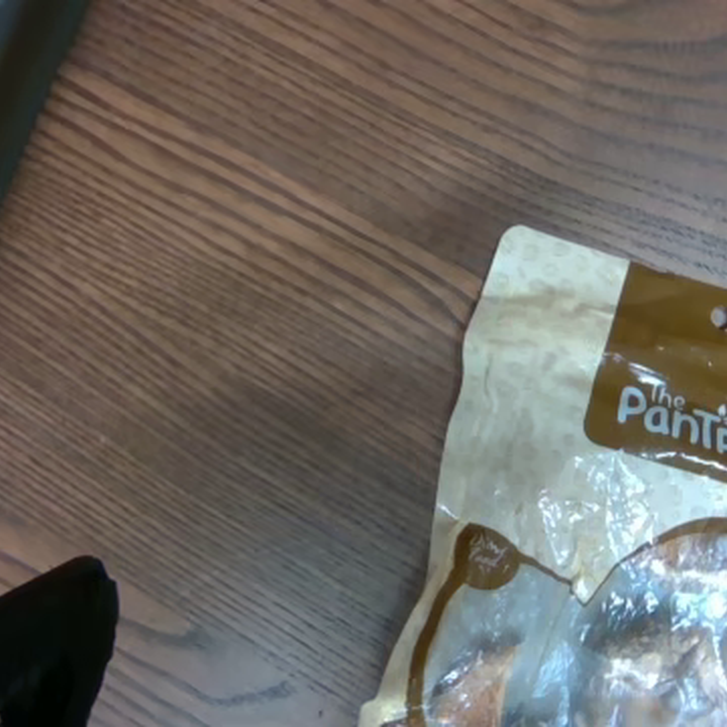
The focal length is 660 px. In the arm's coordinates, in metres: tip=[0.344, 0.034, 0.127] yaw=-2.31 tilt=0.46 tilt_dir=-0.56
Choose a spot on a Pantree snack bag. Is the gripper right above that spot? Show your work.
Pantree snack bag: pixel (697, 443)
Going straight down, the gripper lands at: (479, 466)
Offset right in the picture ≈ 0.066 m
Offset up in the picture ≈ 0.011 m
Picture right, in the arm's axes = (cos(yaw), sin(yaw)) = (cos(-2.31), sin(-2.31)) = (-0.674, -0.739)
Picture up, in the arm's axes = (-sin(yaw), cos(yaw)) = (0.739, -0.674)
Move = offset right · picture right + offset up · picture up = 0.066 · (-0.674, -0.739) + 0.011 · (0.739, -0.674) = (-0.036, -0.056) m
Target = tip + move = (0.344, 0.034) + (-0.036, -0.056) = (0.308, -0.022) m
Length of the move = √((-0.036)² + (-0.056)²) = 0.067 m
Lined up (within 0.02 m)? 0.067 ≥ 0.02, so no
